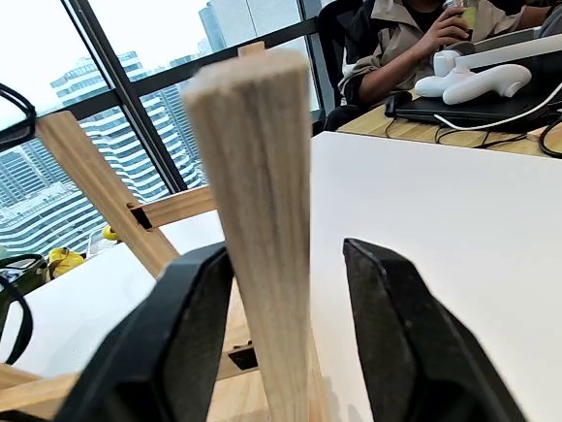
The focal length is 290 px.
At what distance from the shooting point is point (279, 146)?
0.069 meters

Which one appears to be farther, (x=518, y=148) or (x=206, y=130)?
(x=518, y=148)

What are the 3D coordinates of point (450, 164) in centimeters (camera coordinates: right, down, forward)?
(25.5, -7.0, 44.1)

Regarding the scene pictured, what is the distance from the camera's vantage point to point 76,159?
0.672 ft

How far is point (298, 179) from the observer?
7.5cm

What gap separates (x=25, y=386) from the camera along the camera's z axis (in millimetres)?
164

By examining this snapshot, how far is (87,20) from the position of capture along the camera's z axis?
112.3cm

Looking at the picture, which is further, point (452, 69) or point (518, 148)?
point (452, 69)

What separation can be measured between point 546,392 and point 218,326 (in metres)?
0.229

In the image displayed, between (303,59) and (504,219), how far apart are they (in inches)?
13.72

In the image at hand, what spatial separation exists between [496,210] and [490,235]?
0.158 feet

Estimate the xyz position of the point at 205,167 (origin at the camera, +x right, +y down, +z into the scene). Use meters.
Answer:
(-0.018, -0.010, 0.070)

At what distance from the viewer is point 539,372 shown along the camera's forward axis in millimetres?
189

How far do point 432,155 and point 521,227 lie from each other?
0.689 feet

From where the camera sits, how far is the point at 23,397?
0.159 metres

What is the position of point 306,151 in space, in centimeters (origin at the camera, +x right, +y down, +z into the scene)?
(0.6, -1.4, 7.3)

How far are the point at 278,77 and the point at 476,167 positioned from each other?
447 mm

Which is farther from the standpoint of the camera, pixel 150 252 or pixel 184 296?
pixel 150 252

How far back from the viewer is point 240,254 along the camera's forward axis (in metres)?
0.083

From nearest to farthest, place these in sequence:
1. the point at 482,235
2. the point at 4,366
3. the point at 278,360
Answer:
the point at 278,360, the point at 4,366, the point at 482,235

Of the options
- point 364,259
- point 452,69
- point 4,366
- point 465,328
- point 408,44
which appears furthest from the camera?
point 408,44

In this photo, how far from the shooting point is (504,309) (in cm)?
23.2

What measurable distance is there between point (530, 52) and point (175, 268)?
710mm
